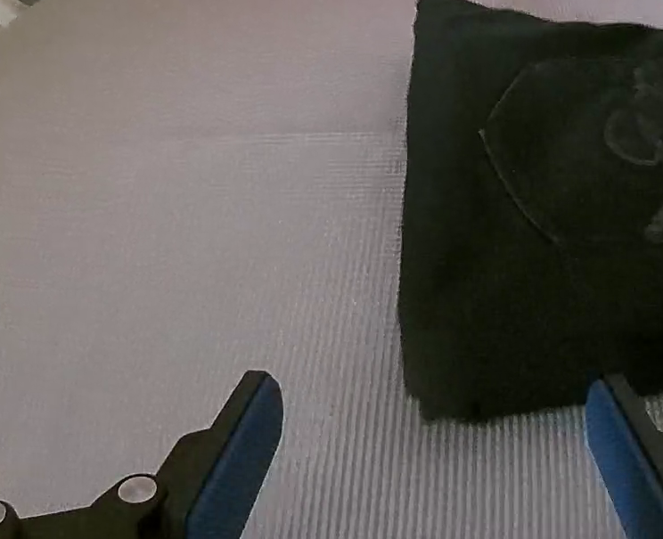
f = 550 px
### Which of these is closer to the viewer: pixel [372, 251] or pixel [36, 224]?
Looks like pixel [372, 251].

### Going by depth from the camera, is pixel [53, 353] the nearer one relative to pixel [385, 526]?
No.

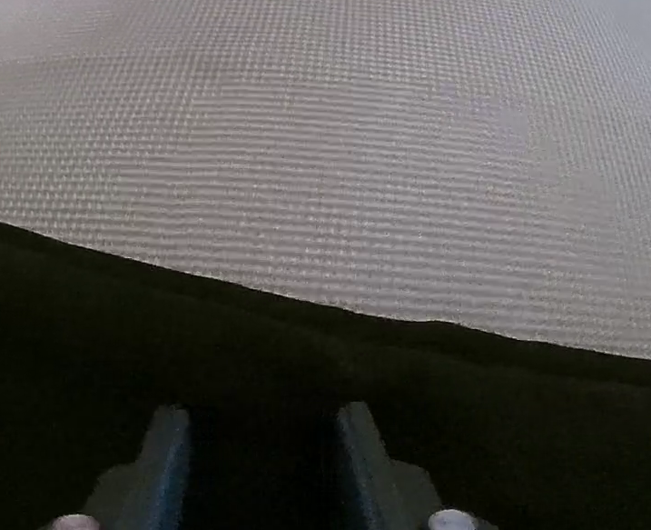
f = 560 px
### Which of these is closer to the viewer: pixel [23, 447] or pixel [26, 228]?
Looks like pixel [23, 447].

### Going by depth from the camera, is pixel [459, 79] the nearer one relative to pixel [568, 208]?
No.

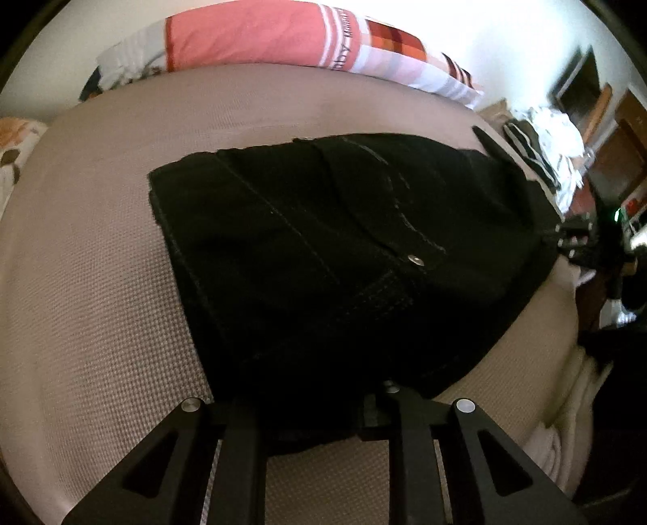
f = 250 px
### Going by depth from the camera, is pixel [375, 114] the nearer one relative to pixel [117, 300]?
No.

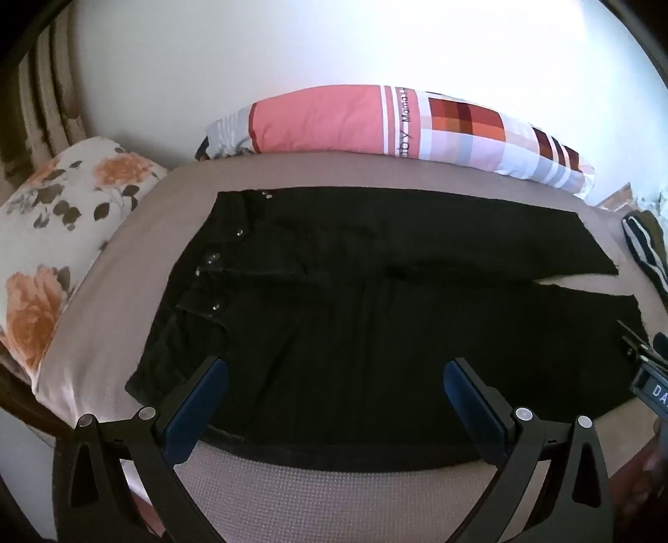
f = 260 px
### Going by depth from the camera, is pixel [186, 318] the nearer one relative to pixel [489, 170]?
Yes.

